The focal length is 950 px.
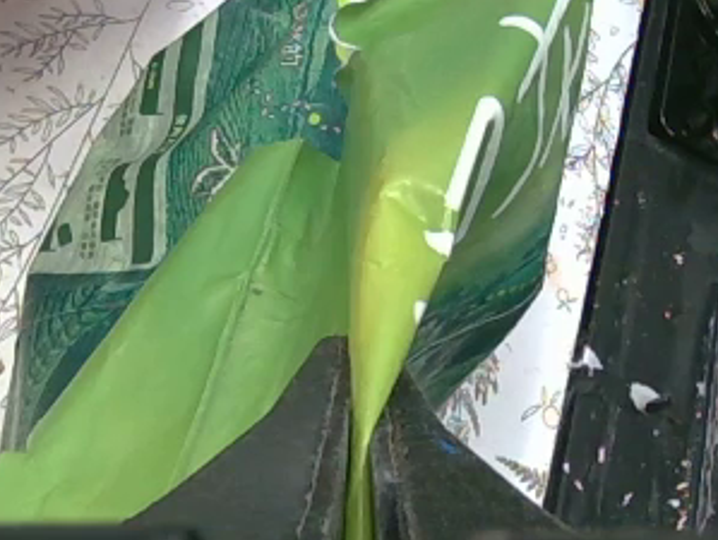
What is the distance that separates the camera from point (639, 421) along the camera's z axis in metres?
0.38

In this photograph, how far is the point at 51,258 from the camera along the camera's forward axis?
0.798 ft

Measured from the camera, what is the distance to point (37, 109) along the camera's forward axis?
12.62 inches

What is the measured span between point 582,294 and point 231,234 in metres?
0.25

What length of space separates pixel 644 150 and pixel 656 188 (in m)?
0.02

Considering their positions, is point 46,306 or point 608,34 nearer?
point 46,306

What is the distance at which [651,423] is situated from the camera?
383mm

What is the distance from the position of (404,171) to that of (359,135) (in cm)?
2.0

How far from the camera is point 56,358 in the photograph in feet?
0.72

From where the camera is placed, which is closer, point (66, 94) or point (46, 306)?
point (46, 306)

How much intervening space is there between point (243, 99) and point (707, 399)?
0.856ft

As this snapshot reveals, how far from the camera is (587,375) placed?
14.86 inches

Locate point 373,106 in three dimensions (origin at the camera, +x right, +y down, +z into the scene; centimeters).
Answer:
(0.2, -2.5, 14.5)

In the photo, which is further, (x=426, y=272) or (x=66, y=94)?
(x=66, y=94)

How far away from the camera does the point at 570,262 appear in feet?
1.28

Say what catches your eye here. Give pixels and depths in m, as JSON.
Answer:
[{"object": "glossy crinkled green bag", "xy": [414, 147], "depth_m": 0.133}]

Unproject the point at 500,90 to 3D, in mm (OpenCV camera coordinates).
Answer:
(21, -27, 142)

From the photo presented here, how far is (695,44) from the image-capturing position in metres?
0.47
